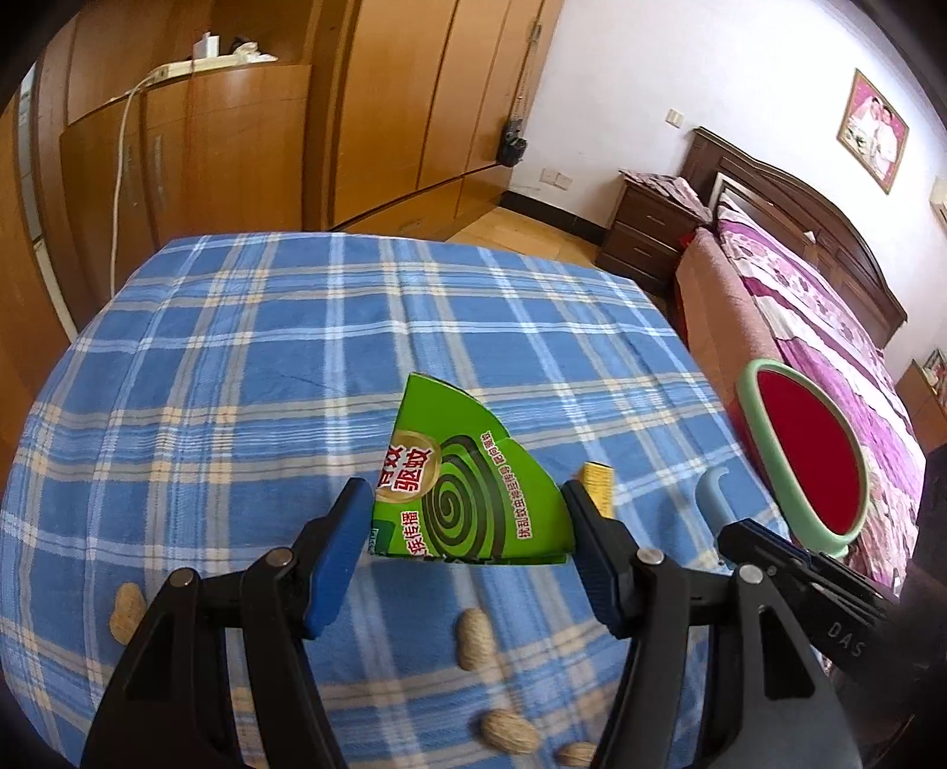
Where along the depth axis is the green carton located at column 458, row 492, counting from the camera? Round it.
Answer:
11 cm
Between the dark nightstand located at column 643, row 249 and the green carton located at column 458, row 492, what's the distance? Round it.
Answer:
189 cm
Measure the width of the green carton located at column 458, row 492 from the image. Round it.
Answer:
6 cm
